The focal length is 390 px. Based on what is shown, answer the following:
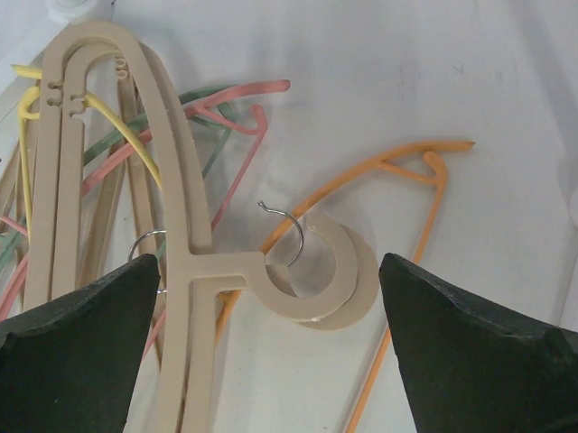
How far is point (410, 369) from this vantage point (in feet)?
0.390

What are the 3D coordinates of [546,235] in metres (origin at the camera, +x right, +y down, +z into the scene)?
(0.199, 0.015, 0.307)

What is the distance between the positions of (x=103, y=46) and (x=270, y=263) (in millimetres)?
229

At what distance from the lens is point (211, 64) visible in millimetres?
373

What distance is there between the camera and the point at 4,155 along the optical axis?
342 mm

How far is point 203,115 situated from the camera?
1.130 feet

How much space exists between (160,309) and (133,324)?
0.598ft

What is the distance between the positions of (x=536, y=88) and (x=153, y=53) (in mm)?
336

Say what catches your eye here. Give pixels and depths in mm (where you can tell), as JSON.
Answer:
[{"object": "orange hanger", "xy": [393, 158]}, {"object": "big beige hook", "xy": [348, 271], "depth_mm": 295}]

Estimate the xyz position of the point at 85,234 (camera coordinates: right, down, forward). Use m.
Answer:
(-0.167, 0.015, 0.311)

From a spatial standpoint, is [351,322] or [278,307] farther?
[351,322]

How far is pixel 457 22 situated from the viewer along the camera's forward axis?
0.385 m

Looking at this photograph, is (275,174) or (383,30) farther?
(383,30)

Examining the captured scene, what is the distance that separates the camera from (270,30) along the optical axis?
0.386m

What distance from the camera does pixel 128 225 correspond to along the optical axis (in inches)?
12.47

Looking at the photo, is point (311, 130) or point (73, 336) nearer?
point (73, 336)

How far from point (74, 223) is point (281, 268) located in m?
0.154

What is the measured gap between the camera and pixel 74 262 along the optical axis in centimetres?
26.9
